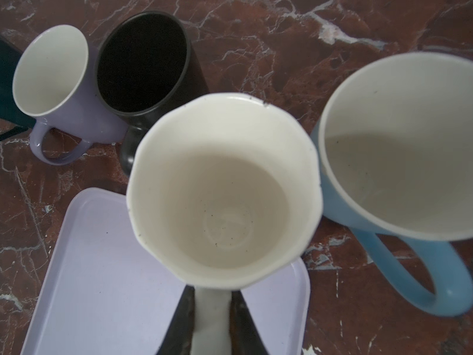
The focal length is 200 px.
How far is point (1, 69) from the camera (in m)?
0.200
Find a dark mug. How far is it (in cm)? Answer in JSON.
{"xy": [150, 78], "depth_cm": 20.1}
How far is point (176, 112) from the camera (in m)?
0.100
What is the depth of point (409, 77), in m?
0.103
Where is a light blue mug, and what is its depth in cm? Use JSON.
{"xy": [404, 136], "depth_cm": 12.8}
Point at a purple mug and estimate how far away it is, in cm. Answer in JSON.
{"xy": [40, 96], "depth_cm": 20.4}
